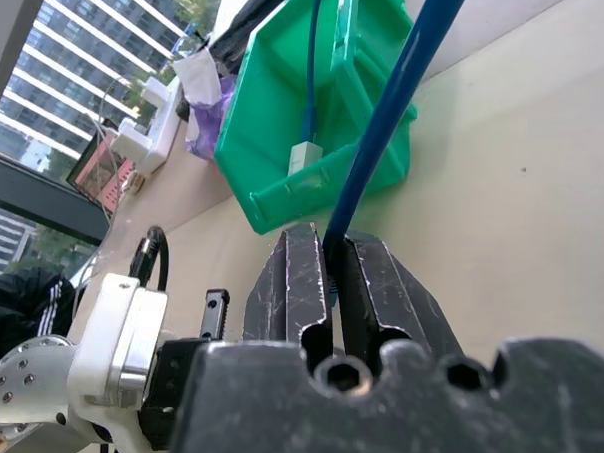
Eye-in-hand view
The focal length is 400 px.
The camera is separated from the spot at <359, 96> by 0.199 m.
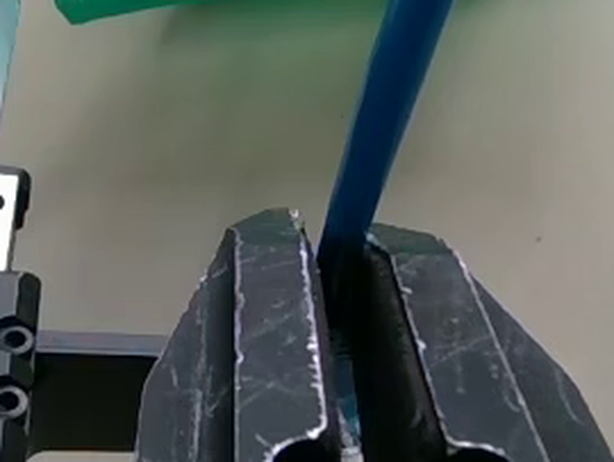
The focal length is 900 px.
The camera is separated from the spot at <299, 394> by 0.068 m.
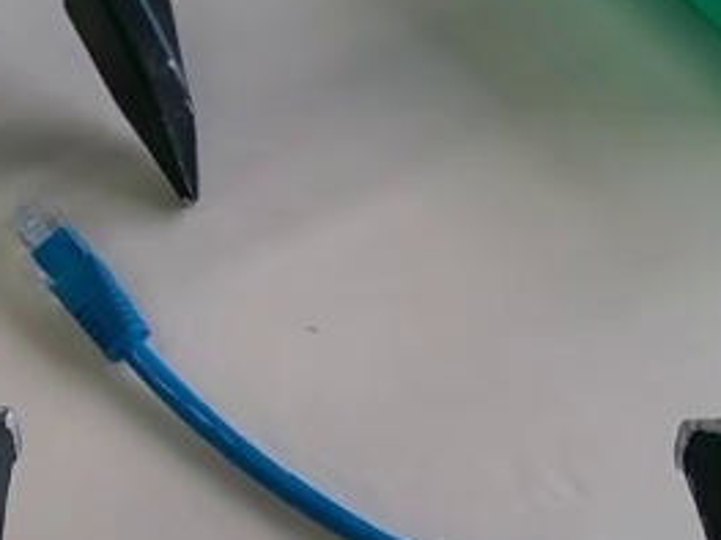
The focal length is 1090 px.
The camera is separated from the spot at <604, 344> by 0.230 m.
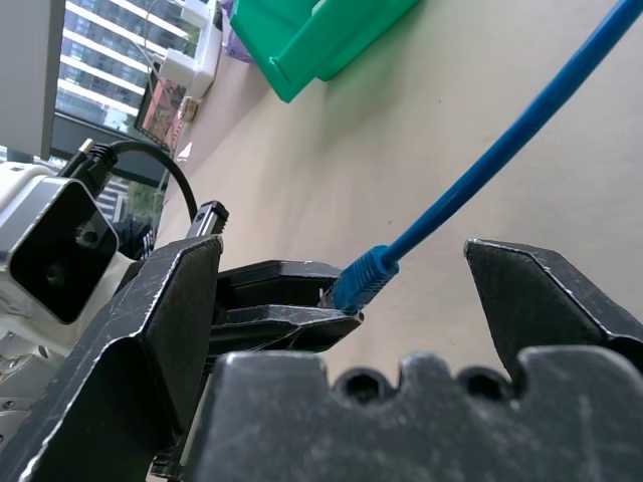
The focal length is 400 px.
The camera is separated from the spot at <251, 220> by 0.328 m.
